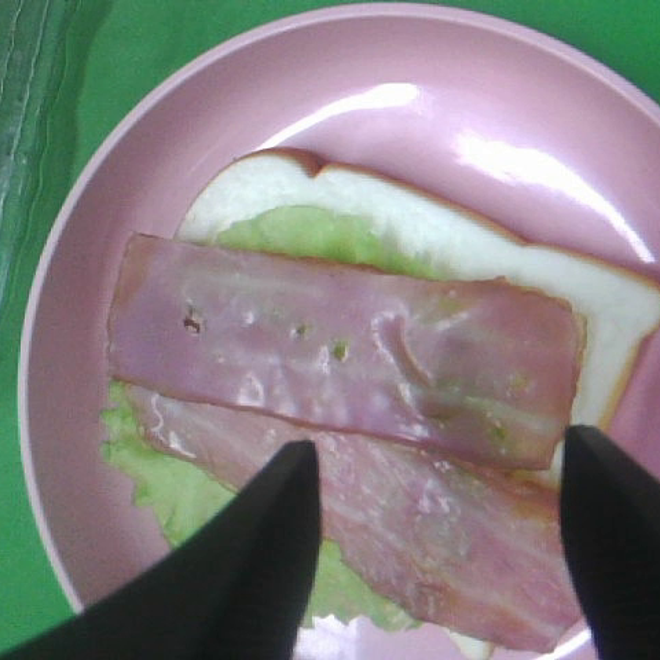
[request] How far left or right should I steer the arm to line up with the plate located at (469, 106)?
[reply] 14 mm right
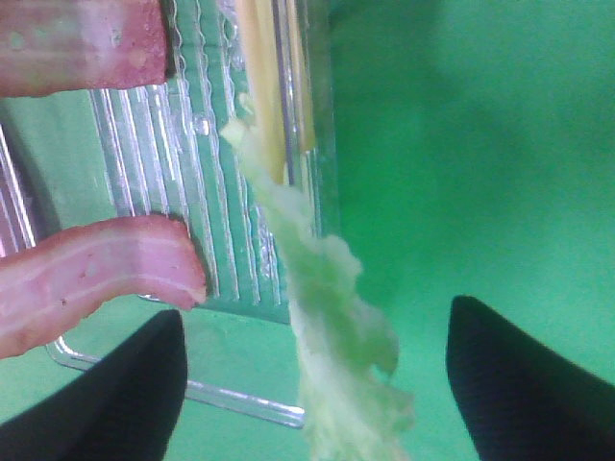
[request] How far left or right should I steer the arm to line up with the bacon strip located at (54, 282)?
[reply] 109 mm left
